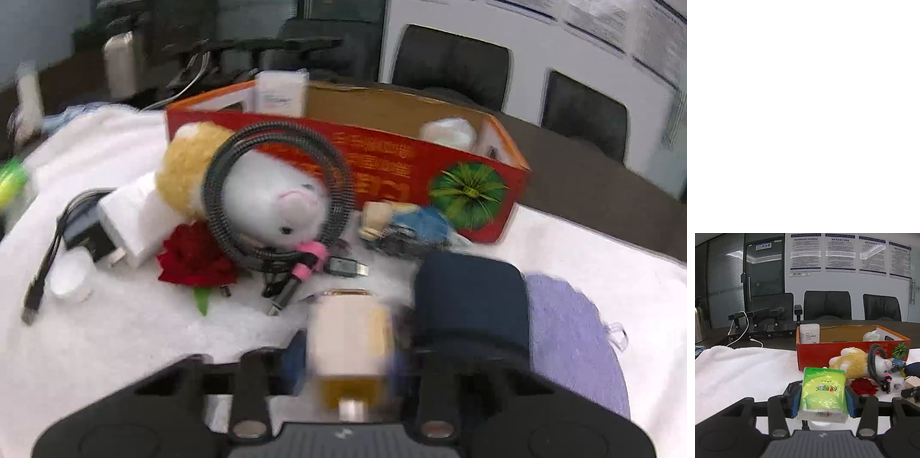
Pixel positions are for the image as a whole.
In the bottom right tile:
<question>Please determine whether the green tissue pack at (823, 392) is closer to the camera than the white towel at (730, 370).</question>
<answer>yes</answer>
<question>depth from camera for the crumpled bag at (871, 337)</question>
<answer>The camera is 48.8 centimeters from the crumpled bag at (871, 337).</answer>
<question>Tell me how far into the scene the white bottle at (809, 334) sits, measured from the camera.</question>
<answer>I'd estimate 49.7 centimeters.</answer>
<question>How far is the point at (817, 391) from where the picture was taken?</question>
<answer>13.5 centimeters, roughly.</answer>
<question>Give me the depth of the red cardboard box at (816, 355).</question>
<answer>Roughly 34.9 centimeters.</answer>
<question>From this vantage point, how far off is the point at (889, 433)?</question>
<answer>Around 5.0 centimeters.</answer>
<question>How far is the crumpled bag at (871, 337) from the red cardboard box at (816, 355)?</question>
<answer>Looks like 24.8 centimeters.</answer>
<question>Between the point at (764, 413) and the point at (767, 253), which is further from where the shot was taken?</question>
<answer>Farther: the point at (767, 253)</answer>
